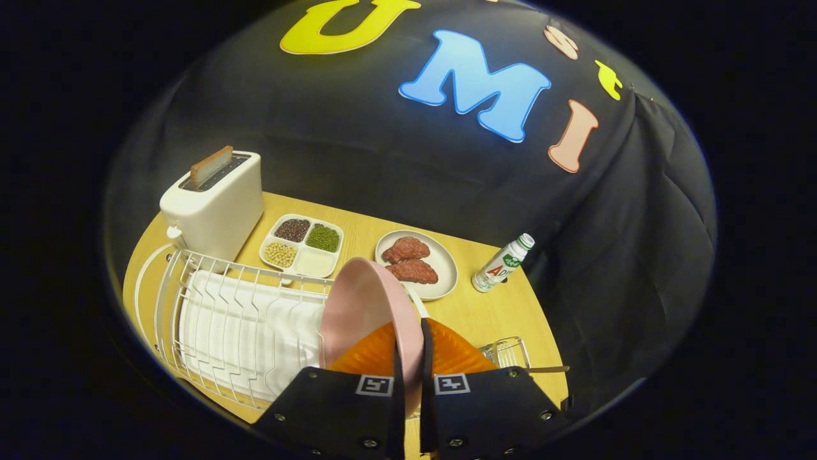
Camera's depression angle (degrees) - 36 degrees
